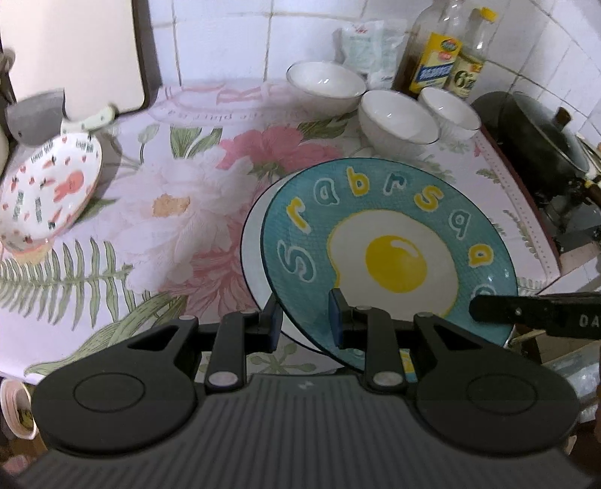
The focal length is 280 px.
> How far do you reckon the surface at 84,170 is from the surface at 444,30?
approx. 612 mm
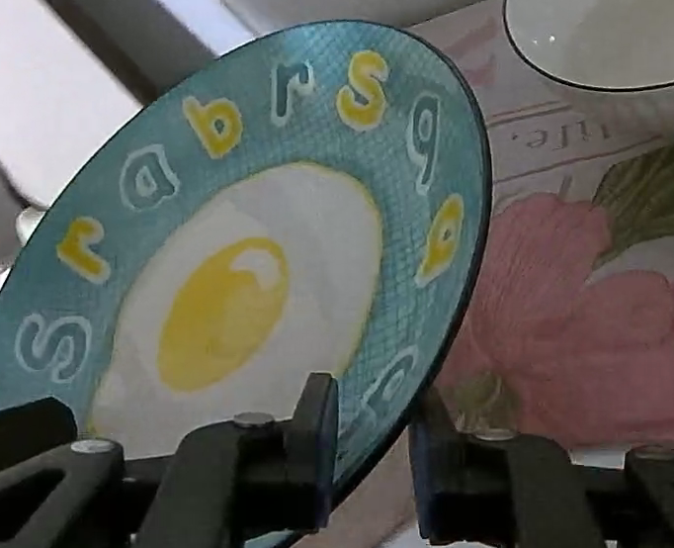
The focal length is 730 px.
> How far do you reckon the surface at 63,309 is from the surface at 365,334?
approx. 126 mm
